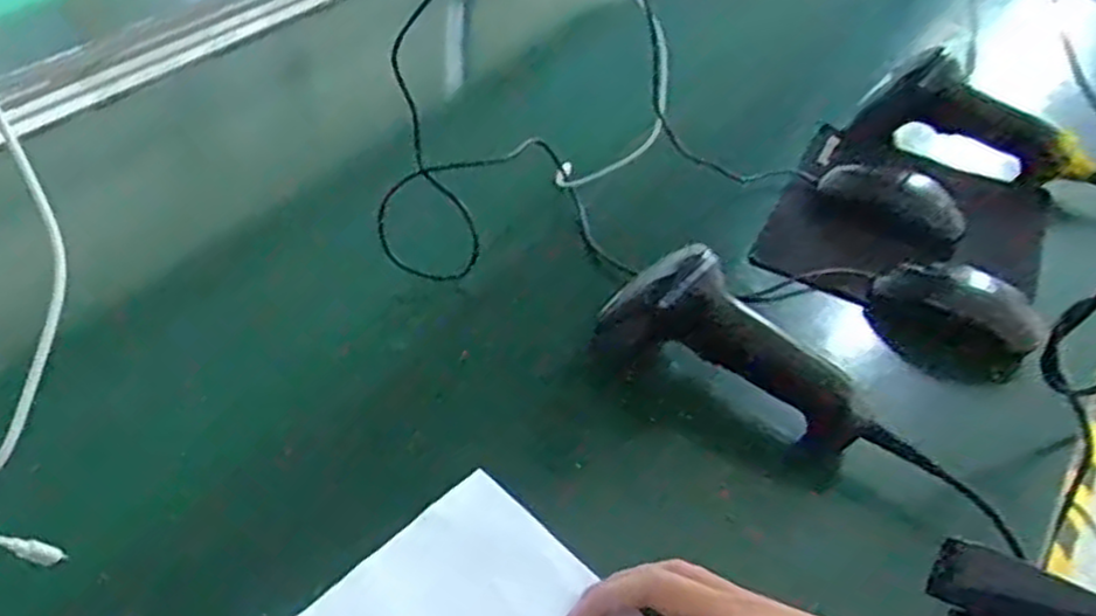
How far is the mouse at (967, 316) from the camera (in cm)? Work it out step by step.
Endpoints: (871, 283), (1025, 359)
Physical size ≈ 12.5 cm
Size in pixels = sqrt((1025 - 871)^2 + (359 - 283)^2) = 172 px
Focal length ≈ 870 px
Distance = focal length * physical size / size in pixels = 870 * 12.5 / 172 = 63.2 cm
